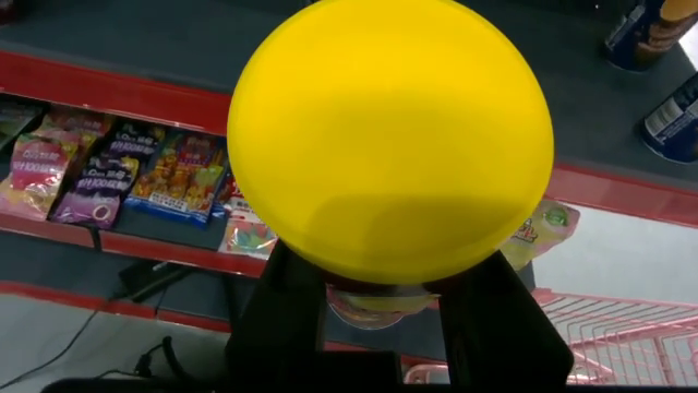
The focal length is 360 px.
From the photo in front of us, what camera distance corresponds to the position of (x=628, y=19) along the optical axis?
0.444 m

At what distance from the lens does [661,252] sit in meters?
1.537

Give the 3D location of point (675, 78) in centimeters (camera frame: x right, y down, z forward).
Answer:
(42.4, -15.9, 46.8)

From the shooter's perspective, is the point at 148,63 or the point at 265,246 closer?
the point at 148,63

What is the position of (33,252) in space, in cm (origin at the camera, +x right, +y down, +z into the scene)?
(-89.7, 14.9, 102.6)

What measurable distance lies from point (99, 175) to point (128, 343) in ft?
1.851

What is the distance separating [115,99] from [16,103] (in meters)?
0.695

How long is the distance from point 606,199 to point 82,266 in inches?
48.37

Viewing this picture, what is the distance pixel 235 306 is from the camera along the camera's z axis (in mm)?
1016

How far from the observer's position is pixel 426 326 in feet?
3.359

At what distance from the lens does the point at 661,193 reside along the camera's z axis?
1.226 feet

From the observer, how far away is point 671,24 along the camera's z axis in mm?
421

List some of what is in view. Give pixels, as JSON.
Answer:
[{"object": "cart", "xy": [622, 328]}, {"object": "held can", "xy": [389, 131]}]

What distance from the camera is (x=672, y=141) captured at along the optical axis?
373mm

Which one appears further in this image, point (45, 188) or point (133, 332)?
point (133, 332)

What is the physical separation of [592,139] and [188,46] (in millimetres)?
440

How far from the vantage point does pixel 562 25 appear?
51.2 centimetres

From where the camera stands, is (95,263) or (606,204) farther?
(95,263)
